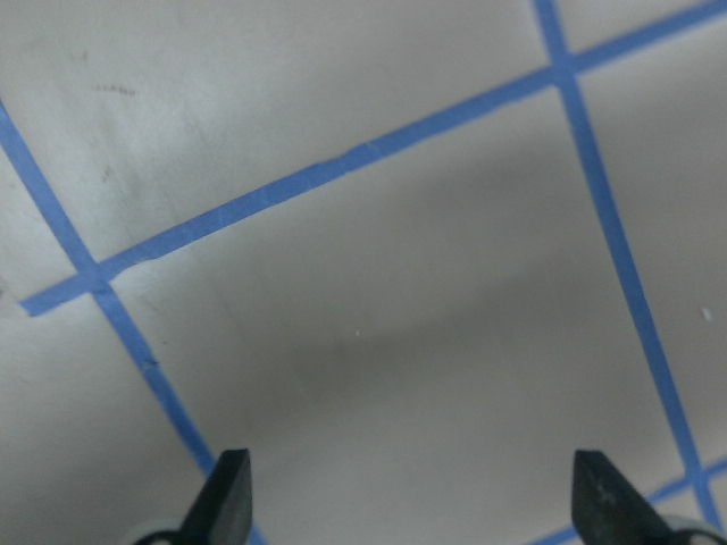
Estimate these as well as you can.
(1) Camera distance of the spot at pixel 536,317?
[A] 28.4 cm [B] 44.6 cm [C] 18.1 cm [D] 11.5 cm
Solution: [A]
(2) In this picture, how far from the camera is the spot at pixel 574,26?
[A] 119.7 cm [B] 12.0 cm [C] 25.8 cm [D] 55.6 cm
Solution: [C]
(3) Find the depth of the spot at pixel 323,47.
[A] 7.3 cm [B] 11.1 cm [C] 16.8 cm [D] 25.4 cm
Solution: [D]
(4) Is the spot at pixel 389,208 less than 53 cm from the camera?
[A] No [B] Yes
Solution: [B]
(5) how far away is the spot at pixel 181,231 from the camera in this shot
[A] 44.4 cm [B] 26.4 cm
Solution: [B]
(6) Tell me how far into the scene the spot at pixel 658,237 sits, measured from the camera.
[A] 51.4 cm [B] 28.0 cm
Solution: [B]
(7) How far away does the spot at pixel 381,345 sit from the point where this was shot?
[A] 49.4 cm [B] 150.3 cm [C] 28.3 cm [D] 86.2 cm
Solution: [C]
